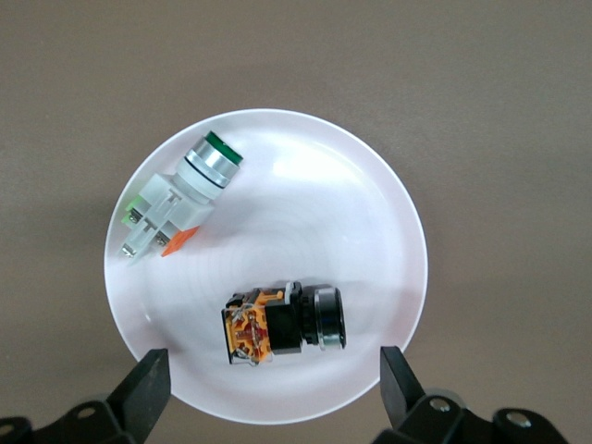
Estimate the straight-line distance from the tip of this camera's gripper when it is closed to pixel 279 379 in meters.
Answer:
0.073

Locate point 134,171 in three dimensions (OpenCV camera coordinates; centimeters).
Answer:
(-9.9, -3.1, 21.5)

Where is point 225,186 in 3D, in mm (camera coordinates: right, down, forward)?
(-40, -20, 196)

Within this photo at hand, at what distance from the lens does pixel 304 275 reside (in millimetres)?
221

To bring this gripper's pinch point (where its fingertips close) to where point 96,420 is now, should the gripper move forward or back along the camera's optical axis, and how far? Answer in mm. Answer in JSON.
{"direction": "back", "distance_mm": 64}

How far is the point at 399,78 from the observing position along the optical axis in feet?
0.681

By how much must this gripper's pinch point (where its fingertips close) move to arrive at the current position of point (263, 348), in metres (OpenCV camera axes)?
(-0.009, 0.011, 0.037)

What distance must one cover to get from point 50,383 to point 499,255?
299mm

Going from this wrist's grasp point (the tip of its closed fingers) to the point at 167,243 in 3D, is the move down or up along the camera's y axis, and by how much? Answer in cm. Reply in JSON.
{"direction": "up", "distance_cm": 4.9}

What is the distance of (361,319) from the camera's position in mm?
221

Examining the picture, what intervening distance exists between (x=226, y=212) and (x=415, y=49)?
14.6 cm

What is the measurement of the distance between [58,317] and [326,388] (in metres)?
0.176

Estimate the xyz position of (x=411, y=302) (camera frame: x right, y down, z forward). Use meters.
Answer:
(0.067, 0.047, 0.211)

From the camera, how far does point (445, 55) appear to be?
0.206 m

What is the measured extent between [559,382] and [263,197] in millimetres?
225

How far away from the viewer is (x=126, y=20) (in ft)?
0.669

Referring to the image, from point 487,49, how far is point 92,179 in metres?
0.246

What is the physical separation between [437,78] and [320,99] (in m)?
0.069

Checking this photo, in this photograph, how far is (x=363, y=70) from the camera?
0.207 meters

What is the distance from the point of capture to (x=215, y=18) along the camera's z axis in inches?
8.02

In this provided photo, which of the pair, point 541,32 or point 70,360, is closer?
point 541,32

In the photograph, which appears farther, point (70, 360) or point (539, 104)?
point (70, 360)

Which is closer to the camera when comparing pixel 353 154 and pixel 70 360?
pixel 353 154

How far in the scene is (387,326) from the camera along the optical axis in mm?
217

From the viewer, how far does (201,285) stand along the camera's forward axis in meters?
0.222
